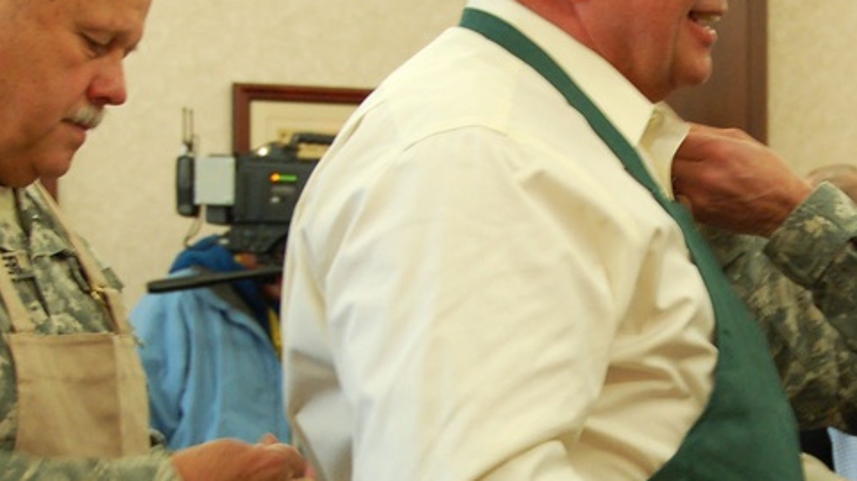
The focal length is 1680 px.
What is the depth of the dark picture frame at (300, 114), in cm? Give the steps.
Endpoints: (231, 89), (371, 90)
True size ≈ 37.3 cm
Size in pixels = √((371 - 231)² + (90 - 89)²) = 140 px
Distance from the camera = focal length · true size / size in pixels = 1680 · 37.3 / 140 = 447.6 cm
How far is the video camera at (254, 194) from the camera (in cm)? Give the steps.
Endpoints: (176, 158), (320, 158)
True size ≈ 33.0 cm
Size in pixels = 320 - 176 = 144 px
Distance from the camera = focal length · true size / size in pixels = 1680 · 33.0 / 144 = 385.0 cm
